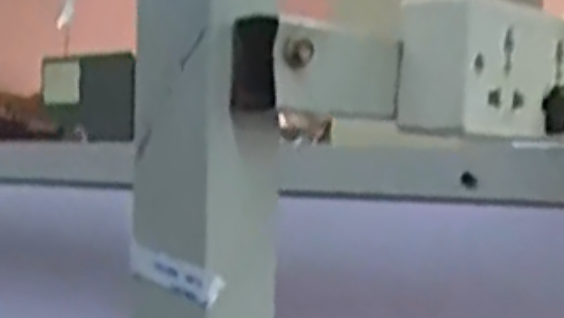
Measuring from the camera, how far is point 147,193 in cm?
35.3

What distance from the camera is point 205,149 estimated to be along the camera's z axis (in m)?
0.34

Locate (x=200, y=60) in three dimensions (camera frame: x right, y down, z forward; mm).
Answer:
(-27, -32, 339)

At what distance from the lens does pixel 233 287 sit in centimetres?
34.4

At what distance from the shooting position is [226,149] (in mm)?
344

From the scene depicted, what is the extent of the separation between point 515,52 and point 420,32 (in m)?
0.04

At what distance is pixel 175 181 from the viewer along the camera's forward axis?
0.34 metres

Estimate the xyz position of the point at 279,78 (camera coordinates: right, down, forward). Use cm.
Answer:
(-0.1, -2.6, 33.7)

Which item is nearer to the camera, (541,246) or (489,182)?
(541,246)

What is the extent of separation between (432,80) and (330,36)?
0.05 m

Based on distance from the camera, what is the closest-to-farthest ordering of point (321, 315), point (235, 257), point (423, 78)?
point (235, 257), point (423, 78), point (321, 315)

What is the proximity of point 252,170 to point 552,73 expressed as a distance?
5.46 inches

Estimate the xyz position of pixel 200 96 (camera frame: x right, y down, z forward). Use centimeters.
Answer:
(-2.7, -2.0, 34.1)

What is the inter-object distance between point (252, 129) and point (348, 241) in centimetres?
12.0

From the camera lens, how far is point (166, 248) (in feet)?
1.14

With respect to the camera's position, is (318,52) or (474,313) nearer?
(318,52)

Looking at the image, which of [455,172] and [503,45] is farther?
[455,172]

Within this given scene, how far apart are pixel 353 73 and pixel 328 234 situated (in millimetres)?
100

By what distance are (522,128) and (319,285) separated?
0.11 m

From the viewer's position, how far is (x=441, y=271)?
1.592 feet

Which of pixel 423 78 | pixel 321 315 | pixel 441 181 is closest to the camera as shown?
pixel 423 78

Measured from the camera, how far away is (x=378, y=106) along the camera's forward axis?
38.1cm

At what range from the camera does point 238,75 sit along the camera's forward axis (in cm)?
34.3
